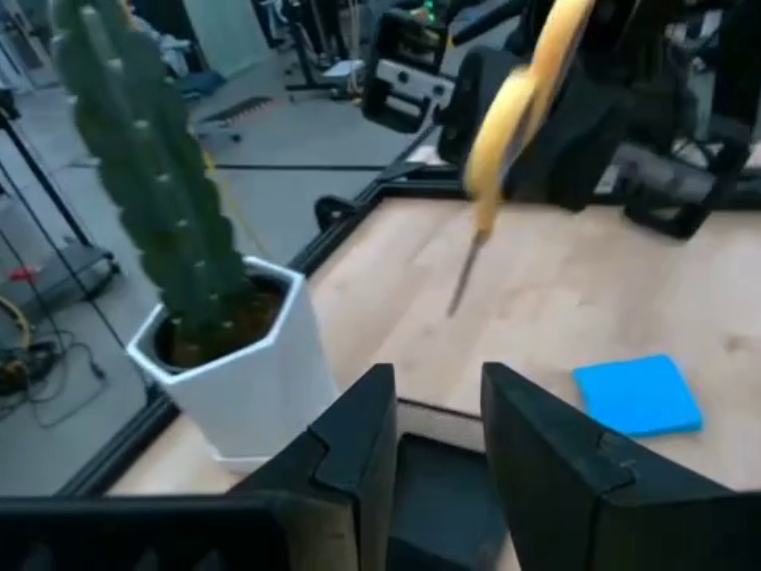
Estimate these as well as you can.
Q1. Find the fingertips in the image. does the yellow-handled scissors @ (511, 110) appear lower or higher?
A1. higher

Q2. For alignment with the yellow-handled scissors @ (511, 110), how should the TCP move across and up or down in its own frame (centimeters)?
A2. right by 3.0 centimeters, up by 5.4 centimeters

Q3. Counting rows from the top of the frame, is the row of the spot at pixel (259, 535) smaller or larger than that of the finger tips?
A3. larger

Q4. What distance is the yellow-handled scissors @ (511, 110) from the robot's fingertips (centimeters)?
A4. 10.2 centimeters

